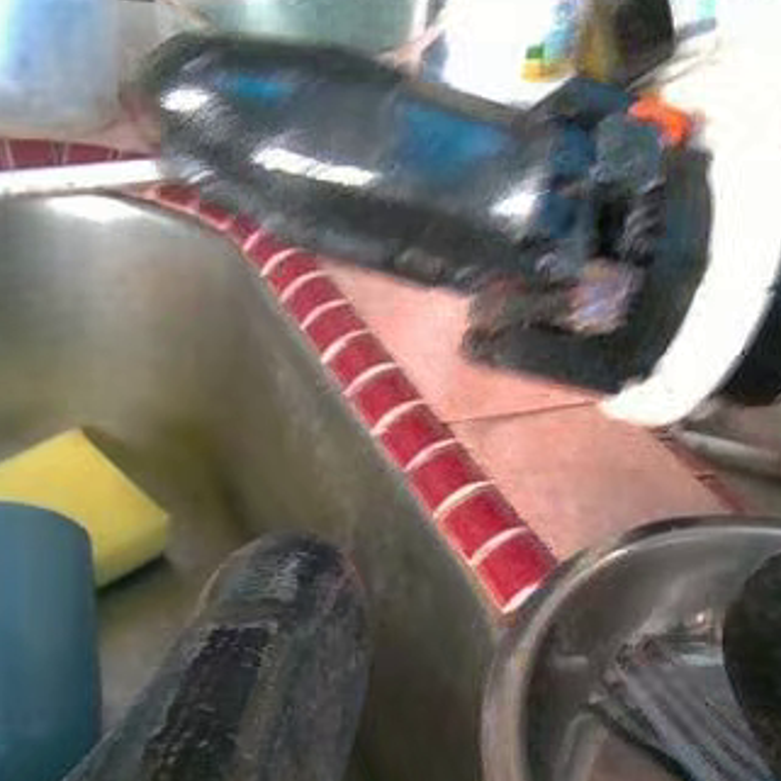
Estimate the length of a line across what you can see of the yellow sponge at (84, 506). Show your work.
True span ≈ 7.3 cm
Edges: (6, 462), (163, 551)
Span in pixels = sqrt((163 - 6)^2 + (551 - 462)^2) = 180 px
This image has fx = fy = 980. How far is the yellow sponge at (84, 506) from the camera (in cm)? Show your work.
Distance from the camera = focal length * true span / span in pixels = 980 * 7.3 / 180 = 39.7 cm
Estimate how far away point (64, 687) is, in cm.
30.7
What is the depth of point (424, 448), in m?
0.274
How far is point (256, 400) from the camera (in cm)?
36.1
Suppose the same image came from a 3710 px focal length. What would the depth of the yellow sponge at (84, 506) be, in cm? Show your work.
Distance from the camera = focal length * true span / span in pixels = 3710 * 7.3 / 180 = 150.5 cm
